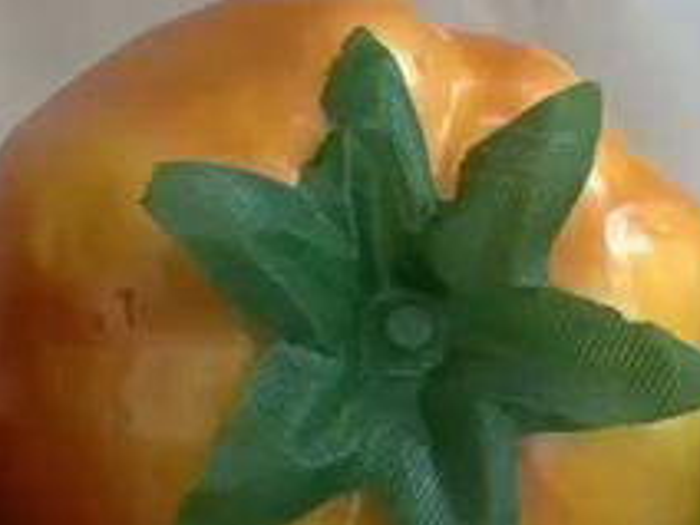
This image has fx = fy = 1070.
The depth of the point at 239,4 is 4.0 inches.
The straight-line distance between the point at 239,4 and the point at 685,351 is 2.0 inches.
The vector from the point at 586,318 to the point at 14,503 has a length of 1.9 inches.
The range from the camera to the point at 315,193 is 3.4 inches.
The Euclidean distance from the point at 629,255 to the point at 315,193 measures 1.1 inches.
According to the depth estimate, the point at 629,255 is 3.7 inches from the camera.
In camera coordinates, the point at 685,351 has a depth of 3.5 inches.
